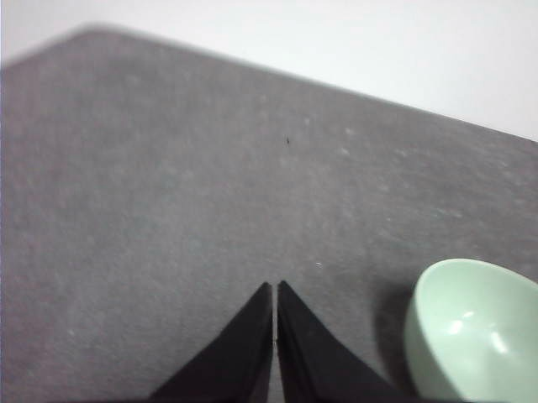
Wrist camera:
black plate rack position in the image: No black plate rack visible
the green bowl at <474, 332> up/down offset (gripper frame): Down: 12 cm
